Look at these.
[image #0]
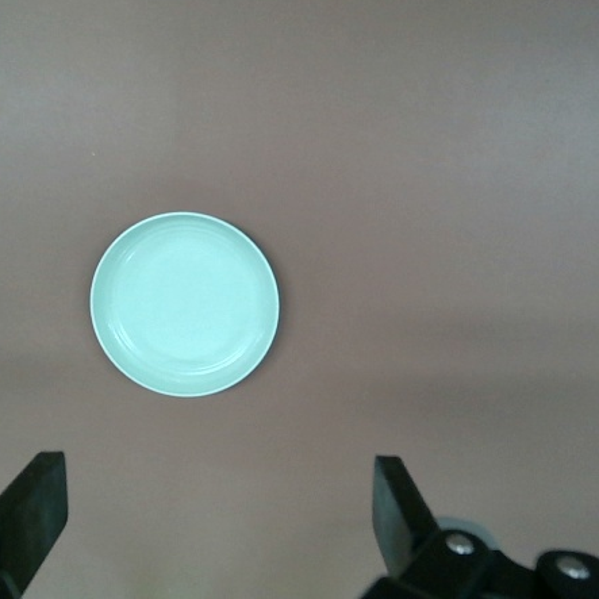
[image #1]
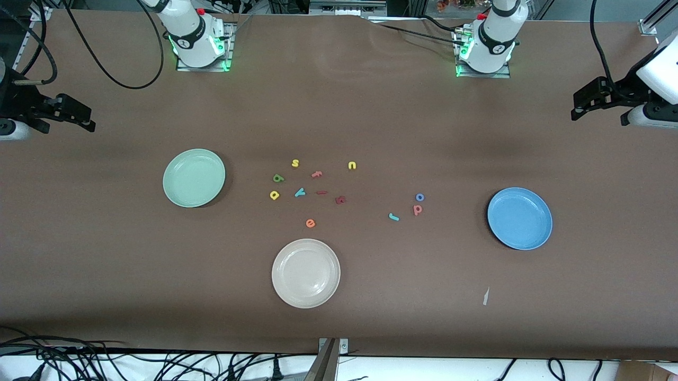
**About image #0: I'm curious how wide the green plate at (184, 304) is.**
Roughly 20.1cm.

